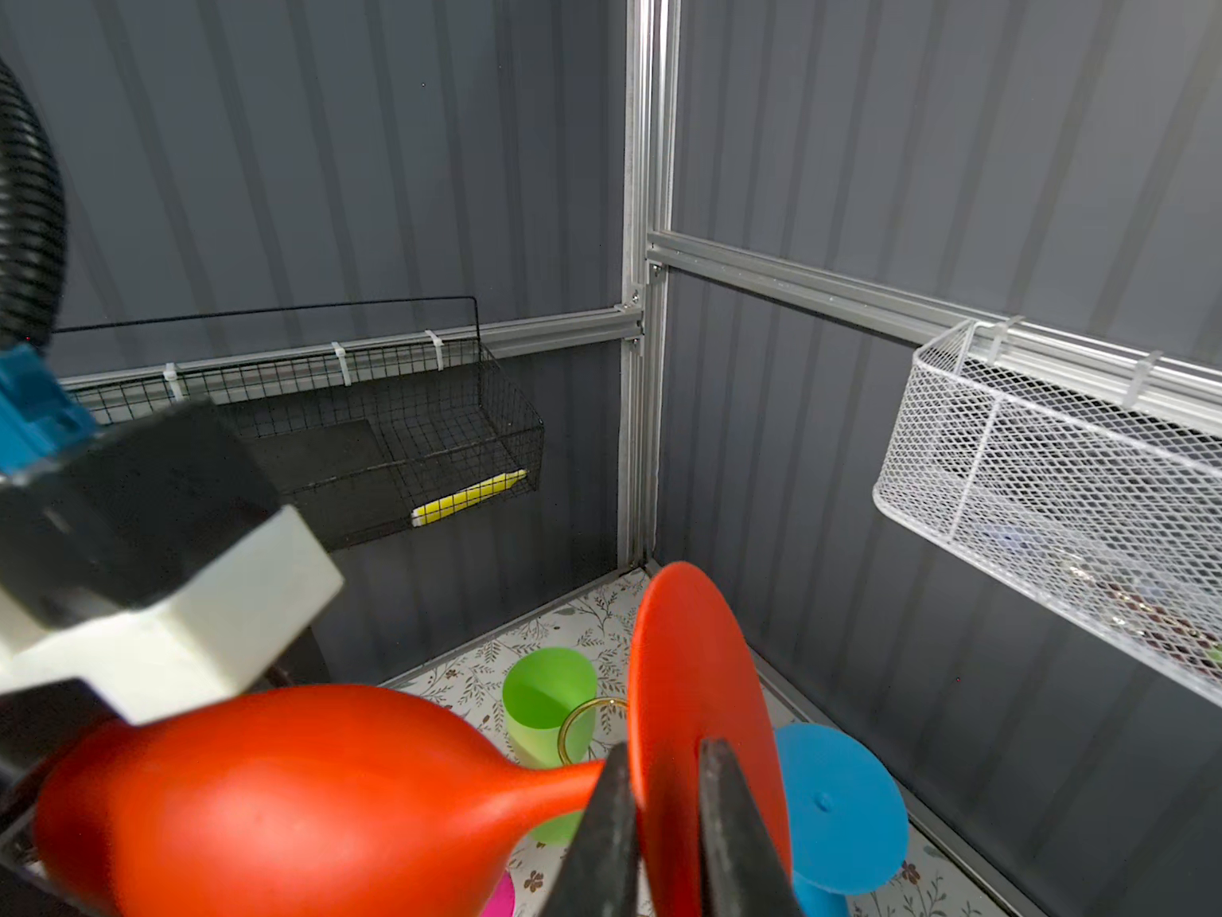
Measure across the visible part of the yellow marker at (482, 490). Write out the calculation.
Real size ≈ 11.5 cm
Opposite edges: (411, 520), (525, 473)
Size in the image = sqrt((525 - 411)^2 + (520 - 473)^2) = 123 px
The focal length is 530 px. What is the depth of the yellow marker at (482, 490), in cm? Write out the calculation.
Depth = focal length * real size / size in the image = 530 * 11.5 / 123 = 49.6 cm
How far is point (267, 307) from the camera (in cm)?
48.5
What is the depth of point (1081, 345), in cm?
37.0
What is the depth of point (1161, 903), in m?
0.430
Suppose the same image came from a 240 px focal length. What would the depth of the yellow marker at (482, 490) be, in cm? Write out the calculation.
Depth = focal length * real size / size in the image = 240 * 11.5 / 123 = 22.4 cm
